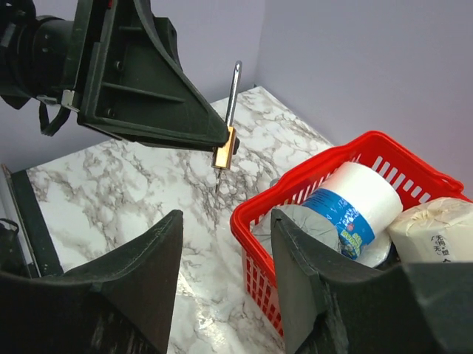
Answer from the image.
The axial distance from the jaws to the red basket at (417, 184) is 20.8cm.
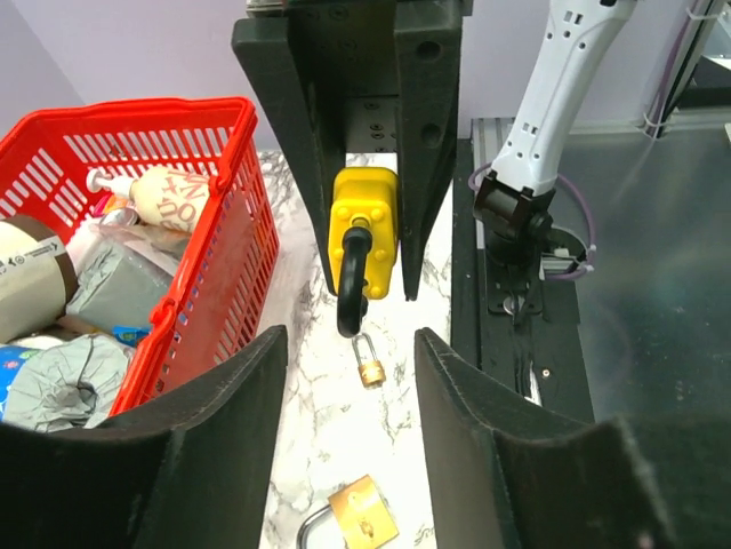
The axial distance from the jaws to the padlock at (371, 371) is 18.9cm.
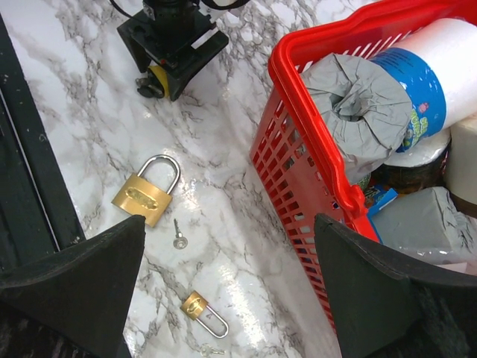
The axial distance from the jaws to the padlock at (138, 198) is 16.1cm.
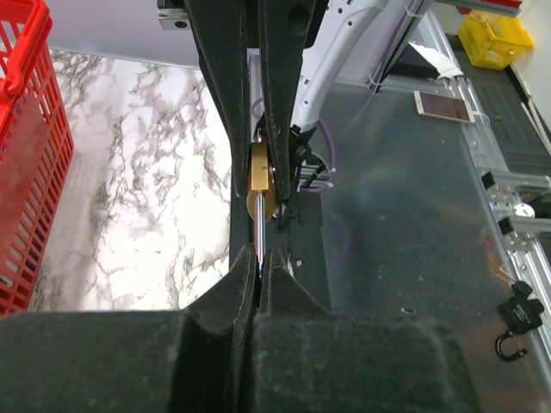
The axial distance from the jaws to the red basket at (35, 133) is 24.8cm.
